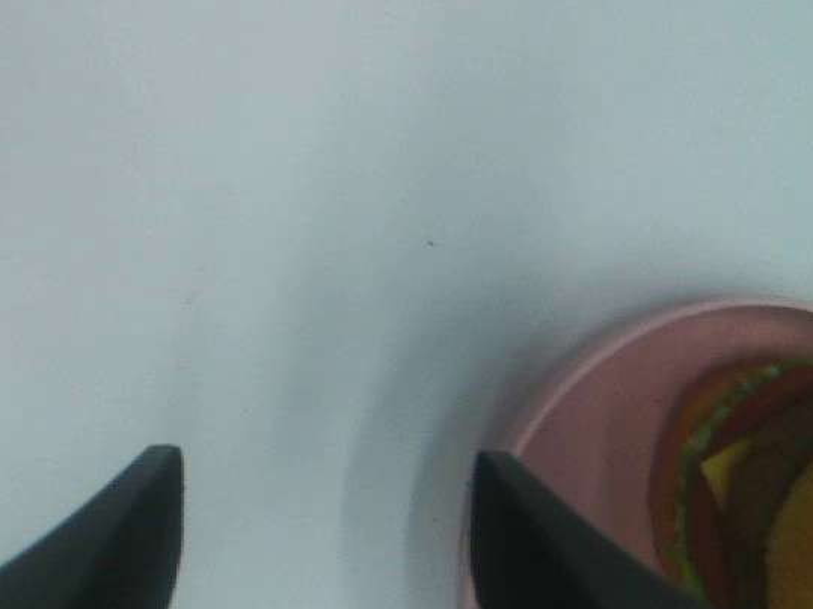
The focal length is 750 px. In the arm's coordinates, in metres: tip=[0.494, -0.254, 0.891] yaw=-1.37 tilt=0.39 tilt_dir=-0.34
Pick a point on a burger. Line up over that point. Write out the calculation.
Burger: pixel (751, 493)
Spot straight below the gripper: (243, 388)
Error right in the image ≈ 0.145 m
Error up in the image ≈ -0.026 m
Image right, in the arm's axes = (cos(yaw), sin(yaw)) = (cos(-1.37), sin(-1.37)) = (0.199, -0.980)
Image up, in the arm's axes = (-sin(yaw), cos(yaw)) = (0.980, 0.199)
Move = error right × image right + error up × image up = 0.145 × (0.199, -0.980) + (-0.026) × (0.980, 0.199) = (0.003, -0.147) m
New position = tip + move = (0.494, -0.254) + (0.003, -0.147) = (0.497, -0.401) m
Length of the move = √(0.003² + (-0.147)²) = 0.147 m
Lined up before the move (within 0.02 m)? 0.147 ≥ 0.02, so no
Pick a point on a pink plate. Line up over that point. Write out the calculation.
Pink plate: pixel (578, 424)
Spot straight below the gripper: (243, 388)
Error right in the image ≈ 0.115 m
Error up in the image ≈ -0.013 m
Image right, in the arm's axes = (cos(yaw), sin(yaw)) = (cos(-1.37), sin(-1.37)) = (0.199, -0.980)
Image up, in the arm's axes = (-sin(yaw), cos(yaw)) = (0.980, 0.199)
Move = error right × image right + error up × image up = 0.115 × (0.199, -0.980) + (-0.013) × (0.980, 0.199) = (0.010, -0.115) m
New position = tip + move = (0.494, -0.254) + (0.010, -0.115) = (0.504, -0.369) m
Length of the move = √(0.010² + (-0.115)²) = 0.115 m
Lined up before the move (within 0.02 m)? 0.115 ≥ 0.02, so no
